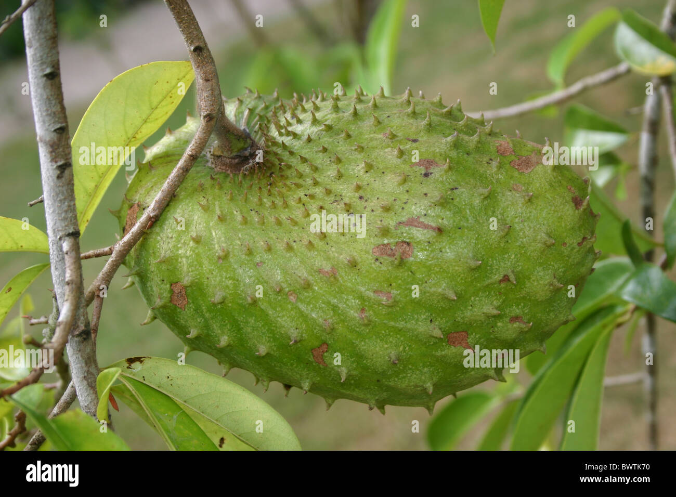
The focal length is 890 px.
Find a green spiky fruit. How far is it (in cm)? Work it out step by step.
Position in the image: (383, 280)
Opposite edges: (123, 230), (593, 250)
Span in the image = sqrt((593 - 123)^2 + (250 - 230)^2) = 470 px
True span ≈ 19.5 cm
Distance = focal length * true span / span in the image = 890 * 19.5 / 470 = 36.9 cm
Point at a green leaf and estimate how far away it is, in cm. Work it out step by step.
Position in the image: (214, 402)
Opposite edges: (119, 361), (299, 443)
Span in the image = sqrt((299 - 119)^2 + (443 - 361)^2) = 198 px
True span ≈ 7.9 cm
Distance = focal length * true span / span in the image = 890 * 7.9 / 198 = 35.5 cm
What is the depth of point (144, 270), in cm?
38.4
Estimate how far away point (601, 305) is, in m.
0.51
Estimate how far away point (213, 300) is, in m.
0.37
